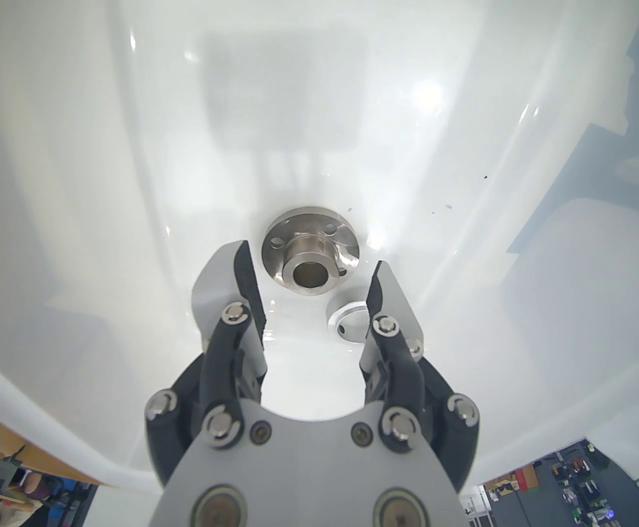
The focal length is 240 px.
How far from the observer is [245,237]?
0.140 m

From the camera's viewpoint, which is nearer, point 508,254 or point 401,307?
point 401,307

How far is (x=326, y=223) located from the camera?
0.410 feet

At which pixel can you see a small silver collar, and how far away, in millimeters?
(347, 321), 175 millimeters

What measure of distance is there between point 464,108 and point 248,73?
9.4 cm

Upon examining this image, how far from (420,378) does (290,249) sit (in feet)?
0.267

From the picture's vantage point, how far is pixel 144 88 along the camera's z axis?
0.312 feet

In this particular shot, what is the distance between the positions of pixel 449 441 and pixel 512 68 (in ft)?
0.465

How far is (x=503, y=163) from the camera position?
0.114m

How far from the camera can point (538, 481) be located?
2.305 m

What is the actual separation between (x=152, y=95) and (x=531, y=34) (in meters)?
0.159

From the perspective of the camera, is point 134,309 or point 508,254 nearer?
point 508,254

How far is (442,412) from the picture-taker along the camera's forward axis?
0.068 m

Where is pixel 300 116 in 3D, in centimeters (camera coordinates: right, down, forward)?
(-0.5, -6.6, 10.3)

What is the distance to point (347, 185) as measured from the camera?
0.122 meters

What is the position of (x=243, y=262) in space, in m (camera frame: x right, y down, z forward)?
(-0.032, -0.002, 0.113)

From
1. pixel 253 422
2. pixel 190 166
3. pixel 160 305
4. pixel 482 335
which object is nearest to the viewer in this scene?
pixel 253 422

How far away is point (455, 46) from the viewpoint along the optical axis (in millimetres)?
87

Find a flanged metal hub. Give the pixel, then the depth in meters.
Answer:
[309, 260], 0.121 meters
